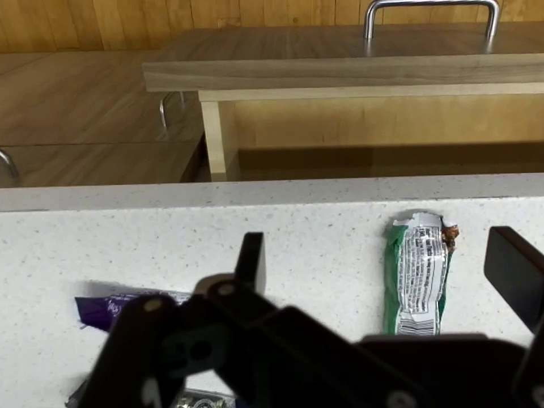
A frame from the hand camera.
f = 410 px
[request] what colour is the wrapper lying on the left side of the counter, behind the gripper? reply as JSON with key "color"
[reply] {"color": "purple"}
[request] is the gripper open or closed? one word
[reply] Open
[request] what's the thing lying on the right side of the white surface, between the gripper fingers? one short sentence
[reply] It's a snack bar in a green wrapper with a white label.
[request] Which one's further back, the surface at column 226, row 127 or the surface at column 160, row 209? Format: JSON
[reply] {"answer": "surface at column 226, row 127"}
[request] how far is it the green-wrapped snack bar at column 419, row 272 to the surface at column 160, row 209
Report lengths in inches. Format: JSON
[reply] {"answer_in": 7.1}
